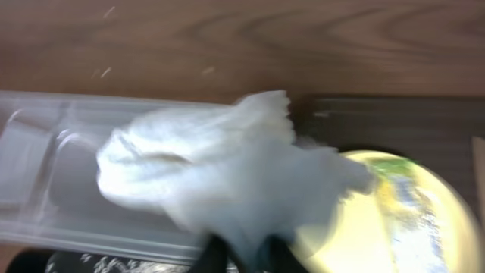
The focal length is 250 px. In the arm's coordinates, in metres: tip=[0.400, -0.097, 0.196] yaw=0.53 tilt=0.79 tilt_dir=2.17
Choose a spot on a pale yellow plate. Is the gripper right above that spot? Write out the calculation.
Pale yellow plate: at (354, 251)
Going straight down, the gripper lands at: (255, 222)
Offset right in the image ≈ 0.106 m
Offset up in the image ≈ -0.030 m
Image right, in the arm's axes = (cos(yaw), sin(yaw)) = (cos(0.53), sin(0.53)) = (0.863, 0.506)
Image up, in the arm's axes = (-sin(yaw), cos(yaw)) = (-0.506, 0.863)
Move = offset right × image right + offset up × image up = 0.106 × (0.863, 0.506) + (-0.030) × (-0.506, 0.863) = (0.107, 0.028) m
Target = tip + move = (0.400, -0.097) + (0.107, 0.028) = (0.507, -0.069) m
Distance to move = √(0.107² + 0.028²) = 0.111 m
Lined up (within 0.02 m)? 0.111 ≥ 0.02, so no
